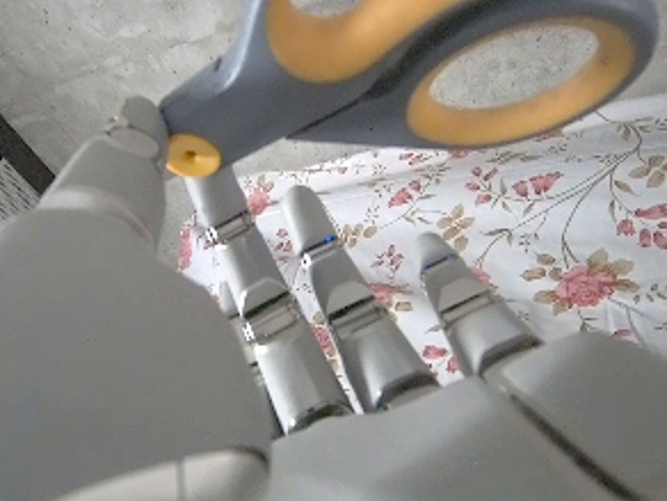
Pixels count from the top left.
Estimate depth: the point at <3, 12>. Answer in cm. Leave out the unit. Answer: 103.7
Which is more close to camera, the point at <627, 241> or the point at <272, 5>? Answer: point at <272, 5>
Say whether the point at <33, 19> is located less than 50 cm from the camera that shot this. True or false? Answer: False.
